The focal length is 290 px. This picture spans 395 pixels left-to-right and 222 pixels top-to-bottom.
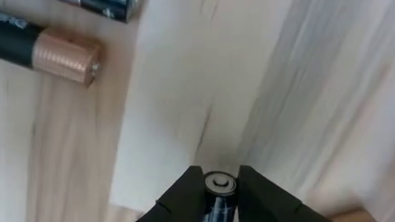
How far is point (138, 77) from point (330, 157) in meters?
0.08

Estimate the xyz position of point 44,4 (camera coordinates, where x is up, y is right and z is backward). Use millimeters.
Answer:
(33, -47, -91)

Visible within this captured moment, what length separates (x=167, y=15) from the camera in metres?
0.09

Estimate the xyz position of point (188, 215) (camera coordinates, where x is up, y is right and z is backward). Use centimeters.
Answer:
(-2.4, -0.2, -6.6)

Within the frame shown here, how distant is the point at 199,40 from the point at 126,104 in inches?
1.33

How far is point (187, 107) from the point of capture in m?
0.10

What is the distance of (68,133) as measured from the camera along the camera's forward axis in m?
0.11

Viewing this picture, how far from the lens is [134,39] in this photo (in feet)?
0.31

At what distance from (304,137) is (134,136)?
0.207ft

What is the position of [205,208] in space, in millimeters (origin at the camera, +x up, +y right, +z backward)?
(-32, 3, -93)

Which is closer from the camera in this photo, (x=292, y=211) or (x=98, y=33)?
(x=292, y=211)

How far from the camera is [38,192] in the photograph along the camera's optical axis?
0.391ft

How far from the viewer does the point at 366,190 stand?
0.12 metres

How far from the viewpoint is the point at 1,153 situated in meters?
0.11

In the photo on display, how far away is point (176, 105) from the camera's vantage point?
104 mm

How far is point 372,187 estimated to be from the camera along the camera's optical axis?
0.12 meters

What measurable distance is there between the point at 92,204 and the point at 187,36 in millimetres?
80

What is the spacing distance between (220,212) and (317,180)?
0.05 metres

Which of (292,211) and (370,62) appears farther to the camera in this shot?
(370,62)

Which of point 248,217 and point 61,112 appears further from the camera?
point 61,112

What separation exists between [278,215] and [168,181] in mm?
60
